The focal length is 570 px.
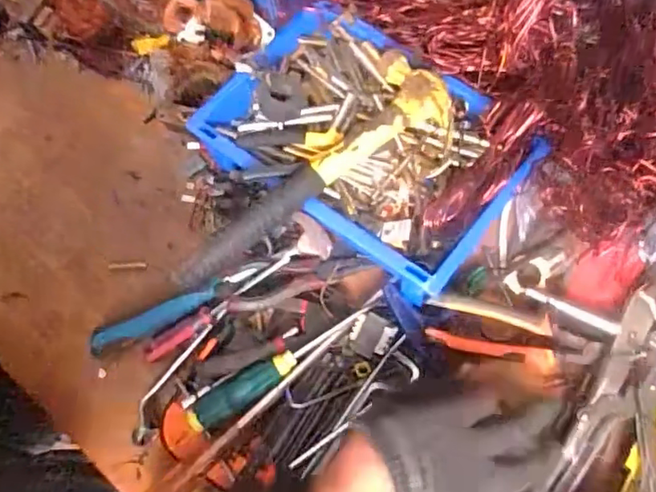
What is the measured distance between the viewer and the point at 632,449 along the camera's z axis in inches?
19.99

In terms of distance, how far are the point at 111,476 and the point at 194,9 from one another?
0.519 m

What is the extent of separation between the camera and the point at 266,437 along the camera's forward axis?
55.2 centimetres

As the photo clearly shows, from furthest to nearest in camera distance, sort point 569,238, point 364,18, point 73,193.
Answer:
point 73,193
point 364,18
point 569,238

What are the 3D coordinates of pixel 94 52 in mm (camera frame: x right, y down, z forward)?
(-288, -241, 750)

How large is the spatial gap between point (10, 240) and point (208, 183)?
9.58 inches

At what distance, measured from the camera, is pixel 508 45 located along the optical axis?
21.72 inches

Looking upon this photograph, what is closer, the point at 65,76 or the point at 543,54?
the point at 543,54

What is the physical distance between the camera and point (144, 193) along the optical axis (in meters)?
0.695

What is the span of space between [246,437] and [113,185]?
35.2 centimetres

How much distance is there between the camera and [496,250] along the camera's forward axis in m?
0.608

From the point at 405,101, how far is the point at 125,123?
0.374 meters

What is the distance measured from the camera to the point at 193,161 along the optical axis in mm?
695

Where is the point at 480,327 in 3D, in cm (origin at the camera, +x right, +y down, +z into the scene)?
(15.9, 8.4, 57.5)

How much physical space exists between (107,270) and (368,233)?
1.009ft

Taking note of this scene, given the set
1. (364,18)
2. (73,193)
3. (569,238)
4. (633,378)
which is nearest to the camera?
(633,378)

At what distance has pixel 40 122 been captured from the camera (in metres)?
0.749

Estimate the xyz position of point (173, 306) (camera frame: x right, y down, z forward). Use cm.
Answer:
(-15.8, 6.3, 60.1)

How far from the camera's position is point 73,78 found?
29.74 inches

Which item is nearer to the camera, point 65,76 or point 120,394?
point 120,394

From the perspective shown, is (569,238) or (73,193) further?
(73,193)

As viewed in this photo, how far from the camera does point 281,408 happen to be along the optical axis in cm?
55.8

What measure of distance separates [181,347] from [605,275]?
0.440 meters
